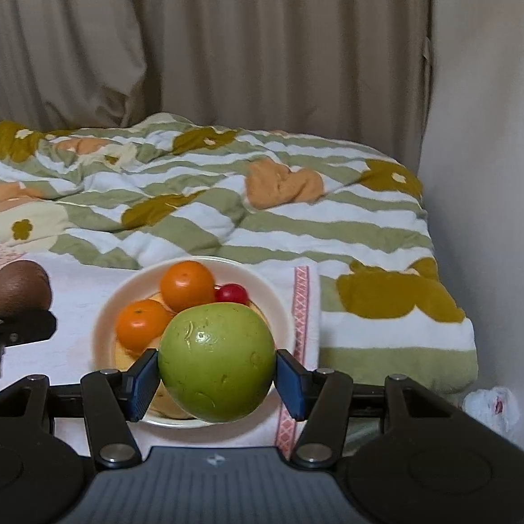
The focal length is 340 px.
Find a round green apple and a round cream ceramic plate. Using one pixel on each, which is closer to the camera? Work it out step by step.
Round green apple: pixel (215, 359), depth ≈ 11.8 cm
Round cream ceramic plate: pixel (143, 284), depth ≈ 38.0 cm
Depths: 11.8 < 38.0
Closer to the camera: round green apple
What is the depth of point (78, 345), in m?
0.351
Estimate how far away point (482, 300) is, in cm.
63.7
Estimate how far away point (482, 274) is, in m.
0.647
